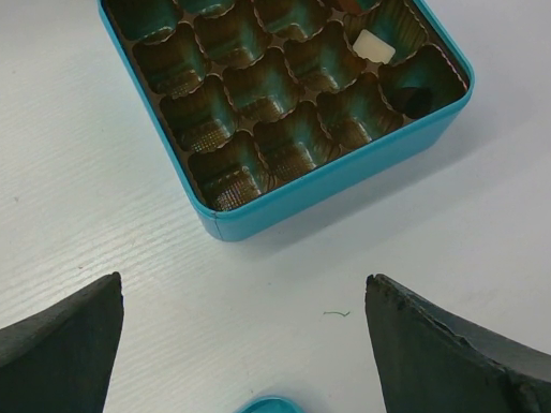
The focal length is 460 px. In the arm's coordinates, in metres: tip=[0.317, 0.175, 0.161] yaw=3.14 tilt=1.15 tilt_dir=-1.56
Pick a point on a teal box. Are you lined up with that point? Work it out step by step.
Teal box: pixel (279, 133)
Where the gripper would land, going straight down: (249, 320)
Error right in the image ≈ 0.020 m
Error up in the image ≈ 0.117 m
Image right, in the arm's axes = (cos(yaw), sin(yaw)) = (cos(3.14), sin(3.14)) = (-1.000, 0.002)
Image up, in the arm's axes = (-sin(yaw), cos(yaw)) = (-0.002, -1.000)
Move = error right · image right + error up · image up = 0.020 · (-1.000, 0.002) + 0.117 · (-0.002, -1.000) = (-0.020, -0.117) m
Goal = tip + move = (0.317, 0.175) + (-0.020, -0.117) = (0.297, 0.058) m
Length of the move = √((-0.020)² + (-0.117)²) = 0.119 m
Lined up (within 0.02 m)? 0.119 ≥ 0.02, so no
